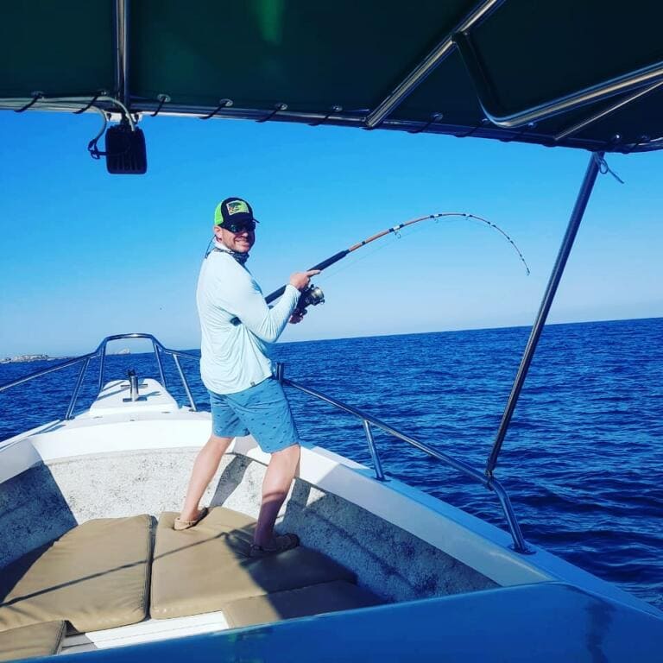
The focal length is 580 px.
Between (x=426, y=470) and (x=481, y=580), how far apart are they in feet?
21.2

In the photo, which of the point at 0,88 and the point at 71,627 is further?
the point at 71,627

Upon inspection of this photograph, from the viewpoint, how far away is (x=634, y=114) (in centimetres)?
196

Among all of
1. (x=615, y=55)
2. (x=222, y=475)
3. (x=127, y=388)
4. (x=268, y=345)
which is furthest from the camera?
(x=127, y=388)

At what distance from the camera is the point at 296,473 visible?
318 cm

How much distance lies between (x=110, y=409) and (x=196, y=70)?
3375 mm

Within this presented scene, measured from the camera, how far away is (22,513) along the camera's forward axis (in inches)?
132

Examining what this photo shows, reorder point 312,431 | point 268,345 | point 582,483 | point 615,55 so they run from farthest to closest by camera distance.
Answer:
1. point 312,431
2. point 582,483
3. point 268,345
4. point 615,55

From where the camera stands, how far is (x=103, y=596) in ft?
8.43

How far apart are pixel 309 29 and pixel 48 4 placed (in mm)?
610

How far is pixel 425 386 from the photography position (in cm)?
2066

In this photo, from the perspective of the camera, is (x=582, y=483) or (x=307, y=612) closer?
(x=307, y=612)

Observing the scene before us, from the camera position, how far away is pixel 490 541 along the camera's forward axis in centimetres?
194

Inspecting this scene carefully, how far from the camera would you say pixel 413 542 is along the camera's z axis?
249 centimetres

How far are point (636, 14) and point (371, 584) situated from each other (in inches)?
94.0

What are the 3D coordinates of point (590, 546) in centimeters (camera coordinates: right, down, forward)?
(243, 201, 538)

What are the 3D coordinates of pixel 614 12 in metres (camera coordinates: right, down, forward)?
(0.71, -0.80, 1.45)

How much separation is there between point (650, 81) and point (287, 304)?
1.73 m

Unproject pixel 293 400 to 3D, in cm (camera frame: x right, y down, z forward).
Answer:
(-107, 197, 1634)

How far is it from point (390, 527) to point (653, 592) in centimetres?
301

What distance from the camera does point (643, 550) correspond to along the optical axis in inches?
206

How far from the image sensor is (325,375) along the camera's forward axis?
29.1m
